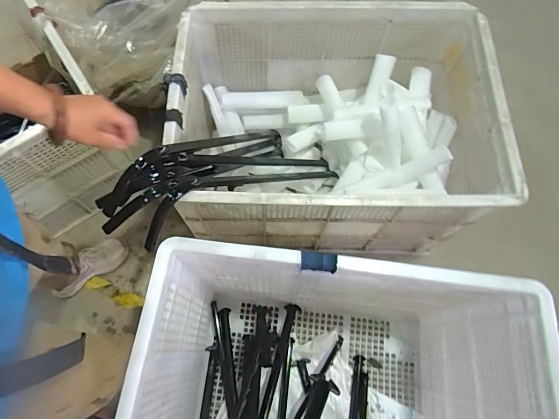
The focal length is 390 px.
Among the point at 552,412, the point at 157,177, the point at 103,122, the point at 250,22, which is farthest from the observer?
the point at 250,22

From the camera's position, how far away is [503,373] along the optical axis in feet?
2.569

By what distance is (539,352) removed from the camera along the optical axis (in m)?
0.691

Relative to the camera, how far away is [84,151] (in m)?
1.101

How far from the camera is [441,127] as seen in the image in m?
1.218

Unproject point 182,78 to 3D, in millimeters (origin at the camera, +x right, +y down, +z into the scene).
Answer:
(-247, -333, 968)

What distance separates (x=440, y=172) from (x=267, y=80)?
0.635 meters

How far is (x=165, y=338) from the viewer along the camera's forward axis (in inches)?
29.09

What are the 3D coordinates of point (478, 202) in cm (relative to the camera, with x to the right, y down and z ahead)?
(43.6, -1.7, 88.0)

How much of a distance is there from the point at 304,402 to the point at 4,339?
0.884 meters

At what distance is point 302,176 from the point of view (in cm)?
124.8

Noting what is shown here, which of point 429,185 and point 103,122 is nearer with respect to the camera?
point 103,122

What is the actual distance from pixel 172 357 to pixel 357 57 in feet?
3.403

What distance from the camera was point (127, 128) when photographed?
0.564m

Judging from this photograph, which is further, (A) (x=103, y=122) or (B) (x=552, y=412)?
(B) (x=552, y=412)

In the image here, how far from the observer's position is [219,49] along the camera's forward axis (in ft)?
3.881

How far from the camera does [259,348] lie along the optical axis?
45.23 inches

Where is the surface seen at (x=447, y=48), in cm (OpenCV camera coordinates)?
(51.0, -49.2, 120.6)

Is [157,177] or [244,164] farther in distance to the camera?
[244,164]

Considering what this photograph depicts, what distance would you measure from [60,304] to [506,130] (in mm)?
1374

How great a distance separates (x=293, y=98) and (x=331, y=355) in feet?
2.833

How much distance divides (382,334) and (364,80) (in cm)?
84.0

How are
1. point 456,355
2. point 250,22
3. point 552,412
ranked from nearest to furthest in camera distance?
point 552,412 < point 456,355 < point 250,22
